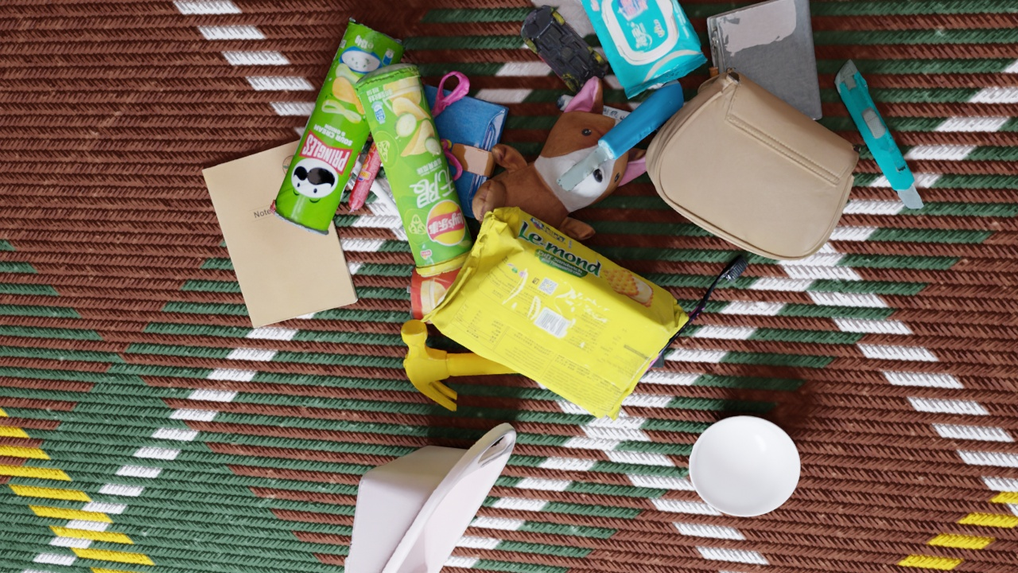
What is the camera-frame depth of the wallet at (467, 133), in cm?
83.8
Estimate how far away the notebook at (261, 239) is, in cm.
90.5
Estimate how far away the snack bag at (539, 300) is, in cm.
76.2
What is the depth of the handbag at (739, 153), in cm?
75.3
